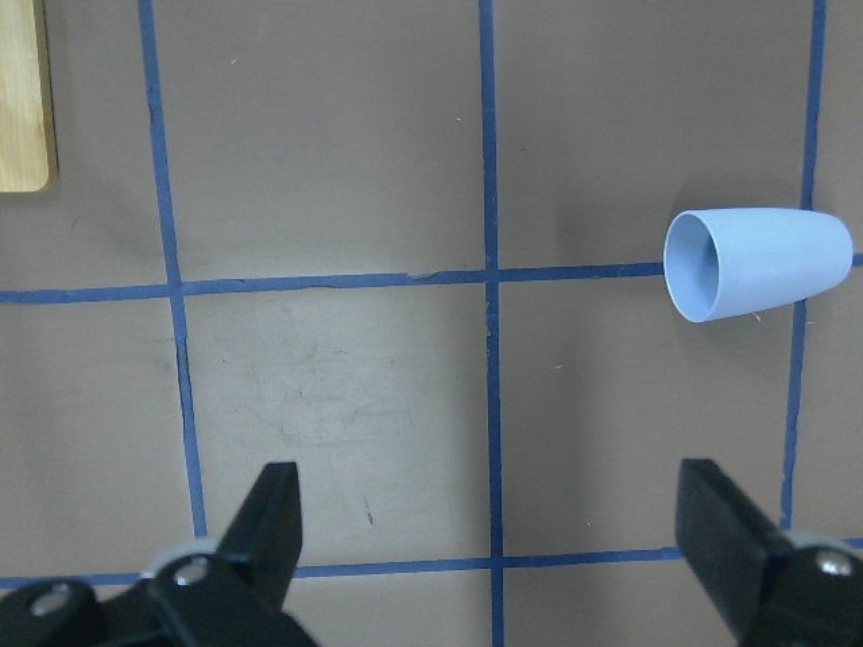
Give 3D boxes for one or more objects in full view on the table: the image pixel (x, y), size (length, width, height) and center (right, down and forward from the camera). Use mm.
- light blue cup: [719, 263], [112, 75, 78], [228, -43, 439] mm

